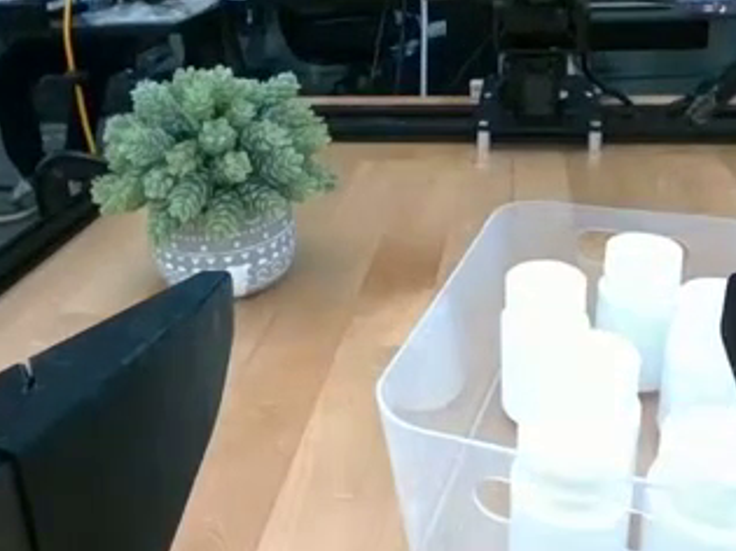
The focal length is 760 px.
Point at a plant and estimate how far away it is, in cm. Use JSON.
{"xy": [216, 141], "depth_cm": 43.2}
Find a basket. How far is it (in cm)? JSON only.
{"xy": [449, 444], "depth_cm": 25.0}
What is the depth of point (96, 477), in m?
0.069
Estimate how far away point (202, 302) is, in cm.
9.4
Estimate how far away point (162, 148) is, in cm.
43.7
